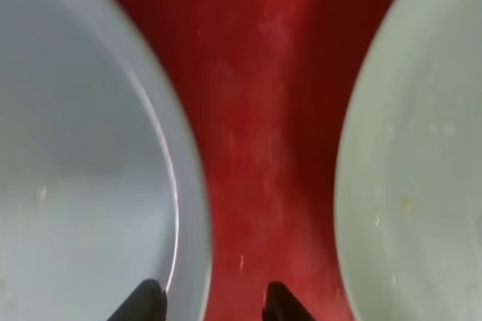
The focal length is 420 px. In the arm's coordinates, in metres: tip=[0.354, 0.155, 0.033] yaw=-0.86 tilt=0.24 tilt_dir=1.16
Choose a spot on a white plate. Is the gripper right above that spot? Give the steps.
White plate: at (20, 150)
Where the gripper would land: (222, 234)
Error right in the picture ≈ -0.053 m
Error up in the picture ≈ 0.029 m
Picture right, in the arm's axes = (cos(yaw), sin(yaw)) = (cos(-0.86), sin(-0.86)) = (0.652, -0.758)
Picture up, in the arm's axes = (-sin(yaw), cos(yaw)) = (0.758, 0.652)
Move = error right × picture right + error up × picture up = -0.053 × (0.652, -0.758) + 0.029 × (0.758, 0.652) = (-0.013, 0.059) m
New position = tip + move = (0.354, 0.155) + (-0.013, 0.059) = (0.341, 0.214) m
Distance to move = √((-0.013)² + 0.059²) = 0.060 m
Lined up (within 0.02 m)? 0.060 ≥ 0.02, so no
